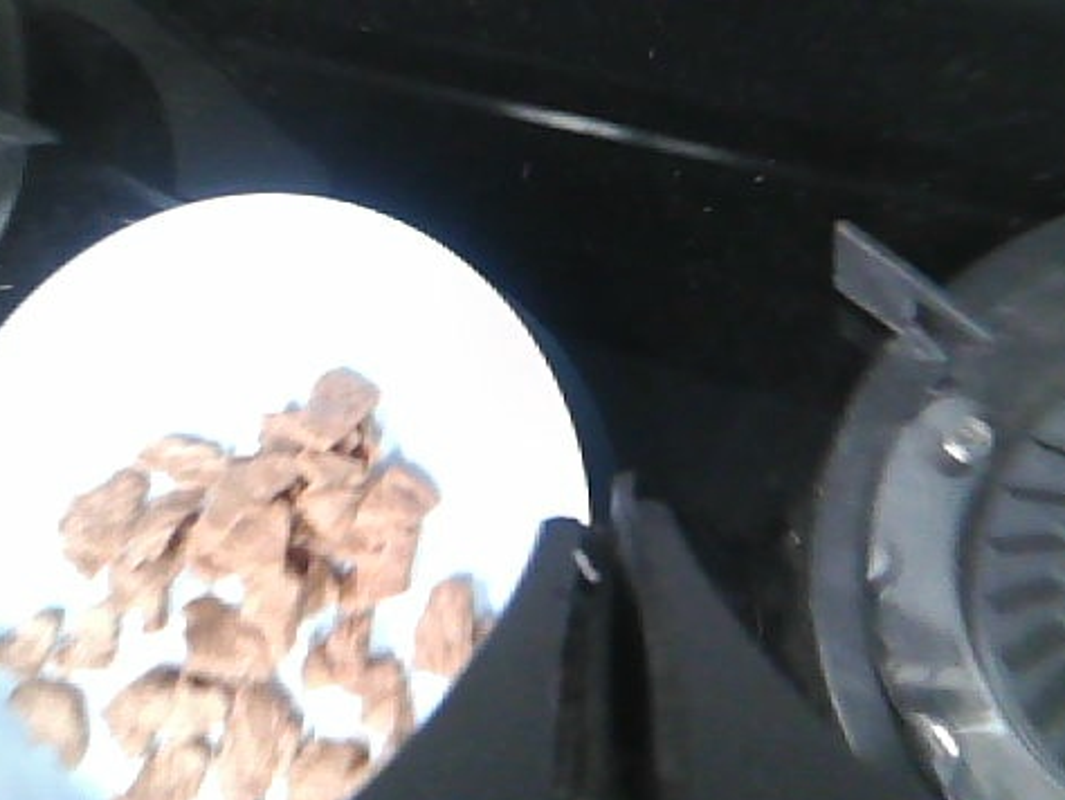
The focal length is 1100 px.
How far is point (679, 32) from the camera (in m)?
0.312
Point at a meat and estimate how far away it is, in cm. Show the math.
Location: (48, 704)
Opposite edges: (19, 686), (89, 740)
Size in the image = sqrt((89 - 19)^2 + (740 - 686)^2) = 88 px
True size ≈ 2.4 cm
Depth = focal length * true size / size in the image = 1100 * 2.4 / 88 = 30.0 cm
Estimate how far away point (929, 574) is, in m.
0.254
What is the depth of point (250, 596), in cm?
28.4
